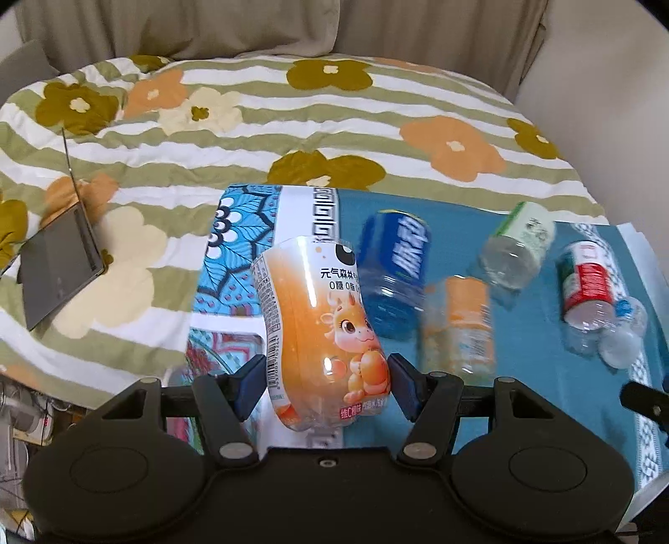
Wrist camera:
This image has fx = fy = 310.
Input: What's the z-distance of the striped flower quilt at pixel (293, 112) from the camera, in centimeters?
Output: Maybe 70.5 centimetres.
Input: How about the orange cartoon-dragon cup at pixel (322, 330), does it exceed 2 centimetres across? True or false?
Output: True
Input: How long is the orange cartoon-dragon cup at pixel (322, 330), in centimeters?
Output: 8.6 centimetres or so.
